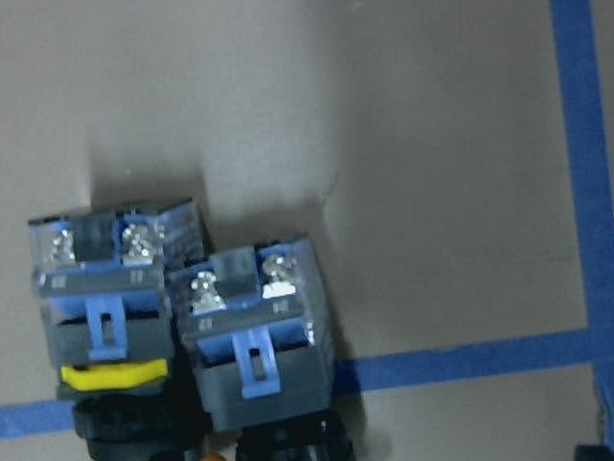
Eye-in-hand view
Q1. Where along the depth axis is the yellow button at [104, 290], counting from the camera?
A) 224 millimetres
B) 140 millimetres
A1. B)

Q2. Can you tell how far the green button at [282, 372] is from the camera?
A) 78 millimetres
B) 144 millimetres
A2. B)

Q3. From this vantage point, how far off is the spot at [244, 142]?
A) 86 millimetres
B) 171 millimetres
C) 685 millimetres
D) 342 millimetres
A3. B)

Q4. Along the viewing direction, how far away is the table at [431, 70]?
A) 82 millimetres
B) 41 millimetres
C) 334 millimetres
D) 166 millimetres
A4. D)

